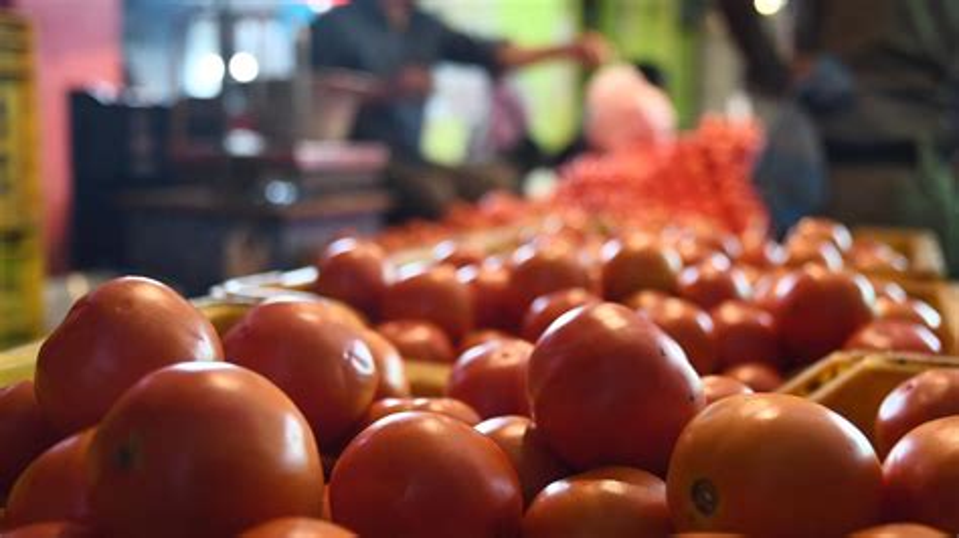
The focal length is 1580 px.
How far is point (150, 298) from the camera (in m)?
0.585
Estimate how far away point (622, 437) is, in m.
0.578
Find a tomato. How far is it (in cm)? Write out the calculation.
Position in the image: (116, 348)
Edge pixels: (37, 397), (189, 304)
Size in pixels = sqrt((189 - 37)**2 + (397 - 304)**2) = 178 px
True size ~ 6.4 cm
Depth = focal length * true size / size in pixels = 1580 * 6.4 / 178 = 56.8 cm
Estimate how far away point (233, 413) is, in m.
0.498
